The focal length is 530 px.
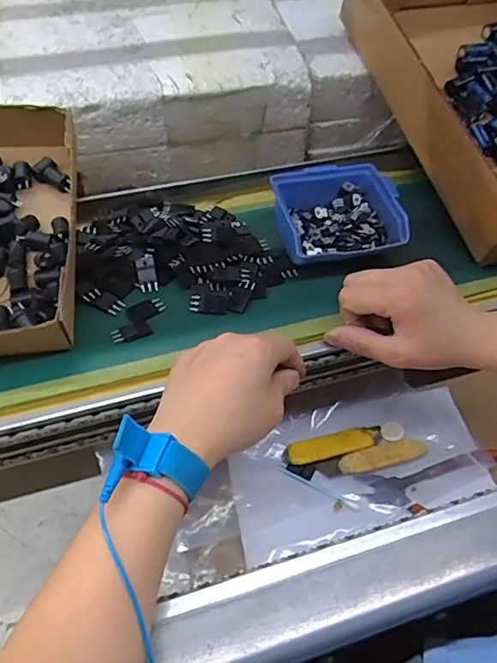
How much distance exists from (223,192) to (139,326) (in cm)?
17.8

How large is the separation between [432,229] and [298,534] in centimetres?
29.5

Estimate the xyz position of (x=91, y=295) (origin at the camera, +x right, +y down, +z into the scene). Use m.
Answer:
(-0.129, -0.030, 0.434)

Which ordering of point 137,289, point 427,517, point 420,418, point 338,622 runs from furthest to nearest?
point 420,418, point 137,289, point 427,517, point 338,622

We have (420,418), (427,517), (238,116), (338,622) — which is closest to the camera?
(338,622)

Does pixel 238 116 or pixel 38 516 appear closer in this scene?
pixel 38 516

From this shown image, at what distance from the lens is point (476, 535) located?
12.70 inches

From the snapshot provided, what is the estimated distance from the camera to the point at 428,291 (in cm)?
37.5

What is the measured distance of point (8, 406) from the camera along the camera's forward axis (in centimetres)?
36.5

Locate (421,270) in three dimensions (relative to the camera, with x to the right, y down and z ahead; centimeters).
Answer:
(12.6, -4.5, 38.6)

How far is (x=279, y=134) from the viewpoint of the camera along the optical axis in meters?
0.59

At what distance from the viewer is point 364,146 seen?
66.1cm

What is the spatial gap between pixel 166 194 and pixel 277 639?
0.38 m

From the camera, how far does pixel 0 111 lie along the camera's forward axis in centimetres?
46.2

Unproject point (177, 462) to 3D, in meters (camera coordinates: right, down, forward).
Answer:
(-0.038, 0.070, 0.283)

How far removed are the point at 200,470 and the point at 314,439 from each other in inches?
8.03

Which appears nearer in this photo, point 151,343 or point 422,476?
point 151,343

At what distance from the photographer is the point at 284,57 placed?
0.57 meters

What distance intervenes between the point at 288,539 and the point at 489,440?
221 mm

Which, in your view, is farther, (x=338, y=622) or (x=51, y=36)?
(x=51, y=36)

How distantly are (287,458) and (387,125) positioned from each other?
416 mm

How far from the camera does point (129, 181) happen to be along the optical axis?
0.59 meters

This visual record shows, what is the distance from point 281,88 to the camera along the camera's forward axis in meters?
0.55
